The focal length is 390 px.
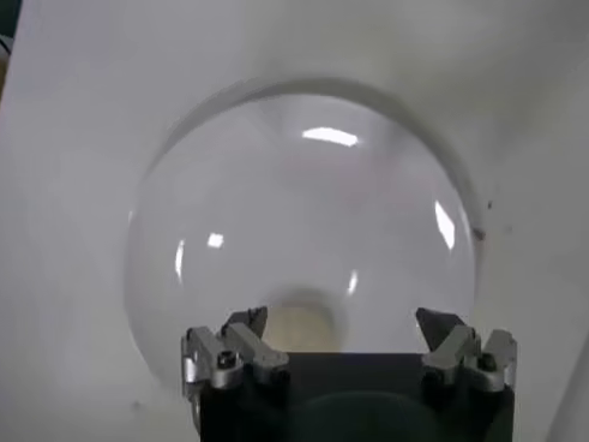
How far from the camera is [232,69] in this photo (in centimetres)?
34.9

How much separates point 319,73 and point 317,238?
14.8 cm

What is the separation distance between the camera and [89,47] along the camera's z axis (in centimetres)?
34.8

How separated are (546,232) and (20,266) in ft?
1.625

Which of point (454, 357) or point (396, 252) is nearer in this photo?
point (454, 357)

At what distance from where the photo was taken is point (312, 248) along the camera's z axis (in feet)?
1.197

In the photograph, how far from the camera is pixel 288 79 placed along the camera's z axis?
1.149ft

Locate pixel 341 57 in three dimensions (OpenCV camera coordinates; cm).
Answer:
(4.2, -14.6, 34.8)

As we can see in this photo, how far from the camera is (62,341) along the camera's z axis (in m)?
0.381

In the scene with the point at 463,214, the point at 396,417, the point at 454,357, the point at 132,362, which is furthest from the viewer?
the point at 132,362

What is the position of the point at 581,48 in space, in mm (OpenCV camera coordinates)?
(268, -161, 345)

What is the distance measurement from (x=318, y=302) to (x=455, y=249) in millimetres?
137

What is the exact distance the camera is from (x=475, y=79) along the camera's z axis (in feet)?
1.147

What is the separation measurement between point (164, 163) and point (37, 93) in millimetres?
131

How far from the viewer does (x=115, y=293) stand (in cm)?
37.5

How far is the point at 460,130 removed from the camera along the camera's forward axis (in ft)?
1.166

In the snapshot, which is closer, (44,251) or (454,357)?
(454,357)

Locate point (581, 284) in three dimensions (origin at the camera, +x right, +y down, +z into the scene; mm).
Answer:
(291, 64, 374)

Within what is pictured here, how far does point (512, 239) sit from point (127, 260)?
0.359 meters

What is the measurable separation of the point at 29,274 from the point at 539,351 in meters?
0.500

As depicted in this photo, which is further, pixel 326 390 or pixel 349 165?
pixel 349 165

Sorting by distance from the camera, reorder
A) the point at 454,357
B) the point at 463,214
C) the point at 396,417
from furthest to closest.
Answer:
the point at 463,214, the point at 454,357, the point at 396,417

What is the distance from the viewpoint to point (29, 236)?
14.49 inches
